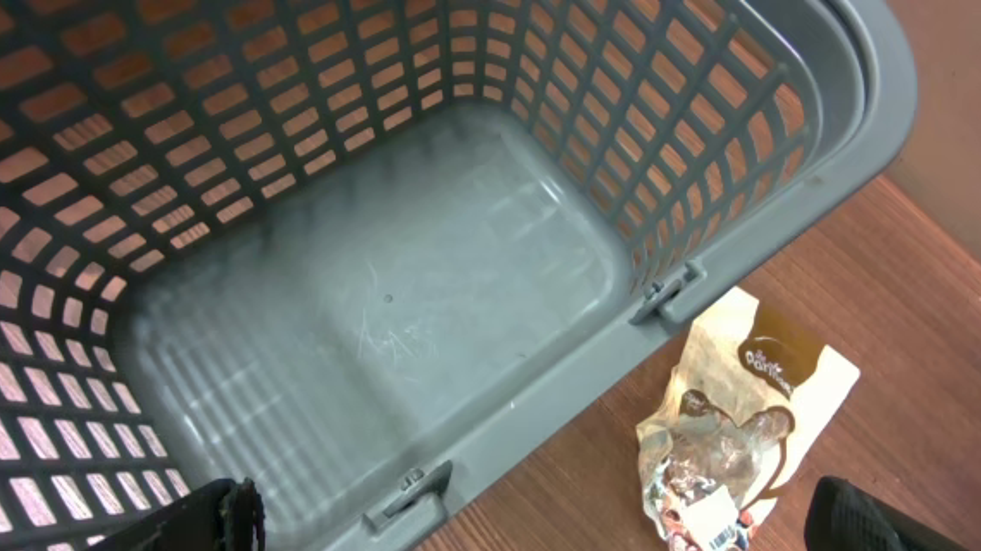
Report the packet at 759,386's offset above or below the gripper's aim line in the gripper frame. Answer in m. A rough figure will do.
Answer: In the end effector's frame, the vertical correction needed to align with the packet at 759,386 is 0.17 m down.
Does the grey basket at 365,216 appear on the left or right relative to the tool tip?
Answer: The answer is left.
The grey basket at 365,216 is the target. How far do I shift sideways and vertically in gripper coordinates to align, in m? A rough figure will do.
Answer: The gripper should go 0.13 m to the left and 0.06 m down.
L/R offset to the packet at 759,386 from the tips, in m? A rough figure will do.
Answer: Just about 0.18 m to the right.
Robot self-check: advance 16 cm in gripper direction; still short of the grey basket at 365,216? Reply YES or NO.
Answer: YES
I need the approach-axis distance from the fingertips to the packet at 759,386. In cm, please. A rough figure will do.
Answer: I'd say 29 cm.
